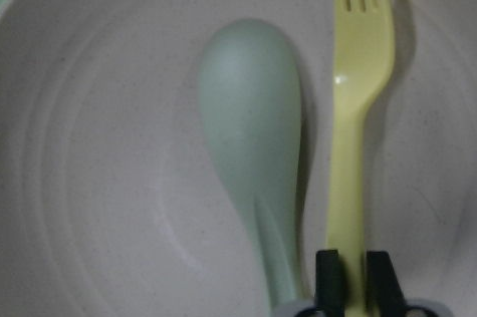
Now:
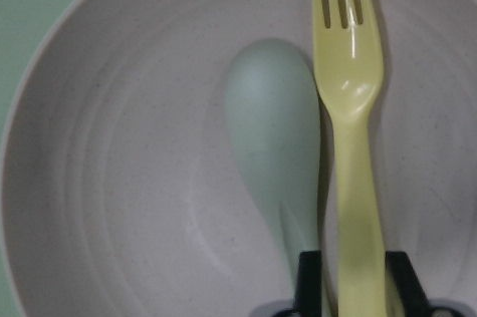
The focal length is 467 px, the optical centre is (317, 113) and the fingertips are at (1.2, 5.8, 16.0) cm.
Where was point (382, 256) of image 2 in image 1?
[363, 256]
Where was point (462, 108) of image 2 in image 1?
[455, 105]
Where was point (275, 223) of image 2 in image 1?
[249, 216]
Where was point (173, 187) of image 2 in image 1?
[141, 173]
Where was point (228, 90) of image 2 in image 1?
[203, 72]
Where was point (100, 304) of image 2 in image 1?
[57, 295]
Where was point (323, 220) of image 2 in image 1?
[302, 215]
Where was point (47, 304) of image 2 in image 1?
out of view
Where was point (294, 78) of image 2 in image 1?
[275, 63]
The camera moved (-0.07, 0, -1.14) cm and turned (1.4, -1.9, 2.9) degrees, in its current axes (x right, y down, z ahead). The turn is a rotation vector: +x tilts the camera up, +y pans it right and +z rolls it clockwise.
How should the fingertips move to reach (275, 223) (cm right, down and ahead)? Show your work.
Match in image 1: (249, 216)
Lens distortion: small
Corrected for the turn = (249, 216) rotated by (-1.4, 1.9, -2.9) degrees = (270, 231)
Shift in y = 231 − 223 = 8 px, too small to triangulate
Estimated depth ≈ 17.2 cm
Right of the camera = (x − centre x) × depth ÷ focal length = (275 − 317) × 17.2 ÷ 467 = -1.5 cm
Down from the camera = (y − centre y) × depth ÷ focal length = (223 − 113) × 17.2 ÷ 467 = 4.1 cm
From the fingertips = (right, down, depth) − fingertips = (-1.5, 4.1, 17.2) − (1.2, 5.8, 16.0) = (-2.7, -1.7, 1.2) cm
If I closed now, would that point be between the fingertips? maybe
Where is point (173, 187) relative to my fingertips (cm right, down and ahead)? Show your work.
Match in image 1: (141, 173)
Lens distortion: small
Corrected for the turn = (141, 173) rotated by (-1.4, 1.9, -2.9) degrees = (161, 192)
Shift in x = 161 − 173 = -12 px
Pixels from centre = 161 − 317 = -156 px
Depth = (focal length × move right − pixels from centre × move ahead) ÷ shift = (467 × (-0.07) − (-156) × (-1.14)) ÷ (-12) = (-32.69 − 177.84) ÷ (-12) = -210.53 ÷ (-12) = 17.5 cm
Right of the camera = (x − centre x) × depth ÷ focal length = (173 − 317) × 17.5 ÷ 467 = -5.4 cm
Down from the camera = (y − centre y) × depth ÷ focal length = (187 − 113) × 17.5 ÷ 467 = 2.8 cm
From the fingertips = (right, down, depth) − fingertips = (-5.4, 2.8, 17.5) − (1.2, 5.8, 16.0) = (-6.6, -3.0, 1.5) cm
If I closed now, would that point be between the fingertips? no
